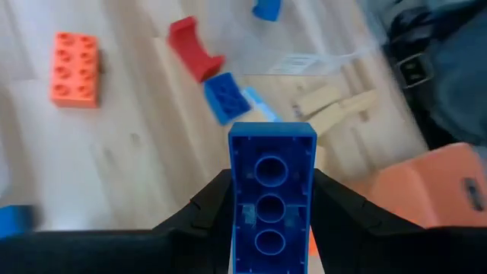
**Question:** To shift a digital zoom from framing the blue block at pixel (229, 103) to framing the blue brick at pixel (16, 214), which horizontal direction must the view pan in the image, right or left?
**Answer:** left

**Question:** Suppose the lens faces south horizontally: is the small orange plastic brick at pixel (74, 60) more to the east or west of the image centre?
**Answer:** east

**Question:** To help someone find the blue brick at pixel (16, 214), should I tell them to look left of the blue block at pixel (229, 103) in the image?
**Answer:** yes

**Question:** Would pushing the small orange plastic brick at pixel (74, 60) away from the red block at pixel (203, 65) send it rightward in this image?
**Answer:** no

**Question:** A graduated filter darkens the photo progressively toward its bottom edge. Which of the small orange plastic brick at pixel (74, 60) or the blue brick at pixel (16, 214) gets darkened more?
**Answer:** the blue brick

